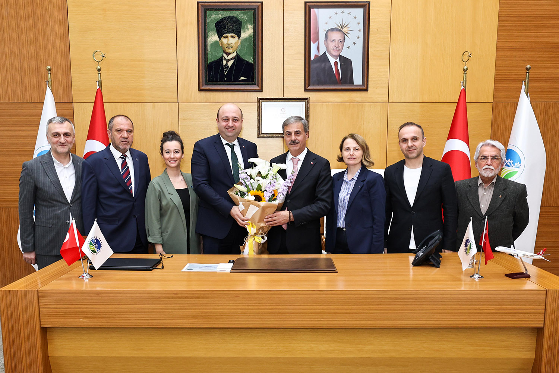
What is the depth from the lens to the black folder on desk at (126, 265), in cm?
181.1
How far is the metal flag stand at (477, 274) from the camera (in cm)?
163.7
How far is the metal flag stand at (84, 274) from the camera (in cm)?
165.0
